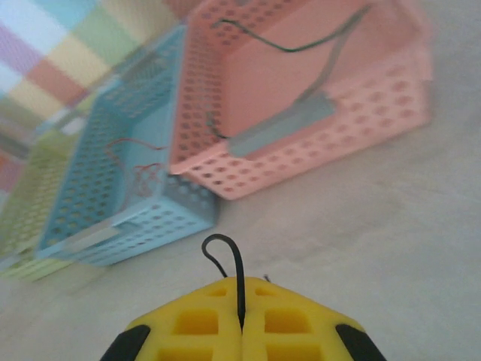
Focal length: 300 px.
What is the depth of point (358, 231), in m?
0.217
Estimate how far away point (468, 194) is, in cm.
18.8
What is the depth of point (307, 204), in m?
0.255
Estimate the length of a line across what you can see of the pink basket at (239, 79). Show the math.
Actual size ≈ 22.4 cm
Edges: (178, 99), (427, 99)
Size in pixels = 427 - 178 = 249 px
